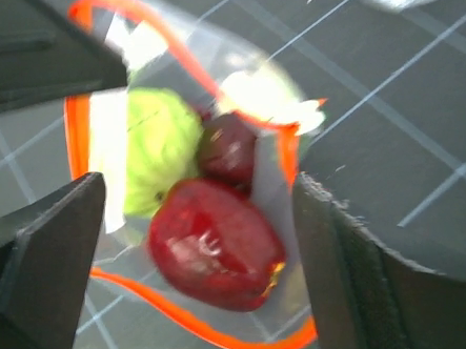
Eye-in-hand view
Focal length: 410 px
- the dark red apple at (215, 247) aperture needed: 80 mm.
